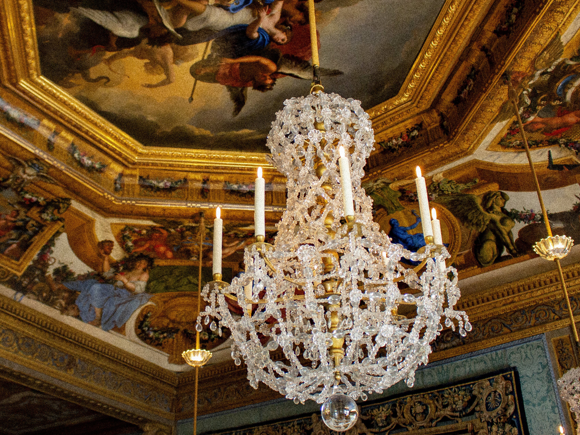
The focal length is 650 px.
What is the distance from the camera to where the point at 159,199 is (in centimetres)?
801

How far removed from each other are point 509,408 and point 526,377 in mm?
407

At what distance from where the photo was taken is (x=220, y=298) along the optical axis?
13.3 feet

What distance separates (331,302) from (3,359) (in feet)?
18.1

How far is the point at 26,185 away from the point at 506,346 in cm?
592

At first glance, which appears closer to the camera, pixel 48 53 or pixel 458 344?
pixel 48 53

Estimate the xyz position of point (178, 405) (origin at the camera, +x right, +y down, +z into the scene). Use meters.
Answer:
(-1.75, 2.95, 10.20)

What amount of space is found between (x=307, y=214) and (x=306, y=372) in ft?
3.42

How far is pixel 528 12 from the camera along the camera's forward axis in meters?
6.01

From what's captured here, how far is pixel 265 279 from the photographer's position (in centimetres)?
404

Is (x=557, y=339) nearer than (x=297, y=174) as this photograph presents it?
No

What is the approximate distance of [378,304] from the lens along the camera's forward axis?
4.12 m

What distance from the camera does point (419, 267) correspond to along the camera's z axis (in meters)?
4.03

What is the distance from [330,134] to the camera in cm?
444

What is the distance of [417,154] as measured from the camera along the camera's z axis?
7588mm

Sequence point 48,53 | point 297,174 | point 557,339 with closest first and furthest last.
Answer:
point 297,174
point 48,53
point 557,339

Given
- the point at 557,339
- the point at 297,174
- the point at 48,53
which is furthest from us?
the point at 557,339

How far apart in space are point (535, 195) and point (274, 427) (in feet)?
14.9

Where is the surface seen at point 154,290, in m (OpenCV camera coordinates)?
(-1.96, 1.05, 9.35)

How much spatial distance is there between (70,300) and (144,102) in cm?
326

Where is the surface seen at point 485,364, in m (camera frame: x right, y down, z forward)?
(2.29, 1.73, 7.94)

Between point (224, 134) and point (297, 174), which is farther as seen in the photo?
point (224, 134)

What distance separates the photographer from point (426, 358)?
425 cm
